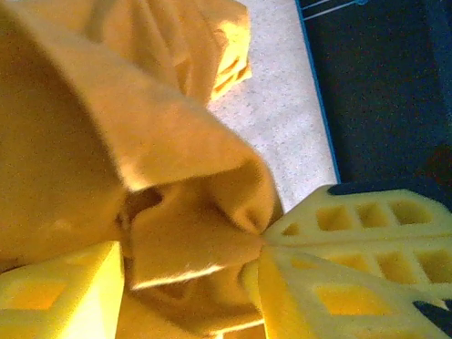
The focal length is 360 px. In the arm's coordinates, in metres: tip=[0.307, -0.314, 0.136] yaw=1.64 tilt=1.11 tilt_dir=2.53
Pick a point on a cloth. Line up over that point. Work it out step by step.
Cloth: at (195, 233)
Going straight down, the gripper lands at: (180, 262)
Gap right in the picture ≈ 0.006 m
Gap up in the picture ≈ 0.008 m
Picture right, in the arm's axes = (cos(yaw), sin(yaw)) = (cos(1.64), sin(1.64)) = (-0.069, 0.998)
Picture up, in the arm's axes = (-sin(yaw), cos(yaw)) = (-0.998, -0.069)
Move = gap right × picture right + gap up × picture up = 0.006 × (-0.069, 0.998) + 0.008 × (-0.998, -0.069) = (-0.008, 0.005) m
New position = tip + move = (0.307, -0.314) + (-0.008, 0.005) = (0.299, -0.309) m
Length of the move = √((-0.008)² + 0.005²) = 0.009 m
Lined up to begin with (within 0.02 m)? 0.009 < 0.02, so yes
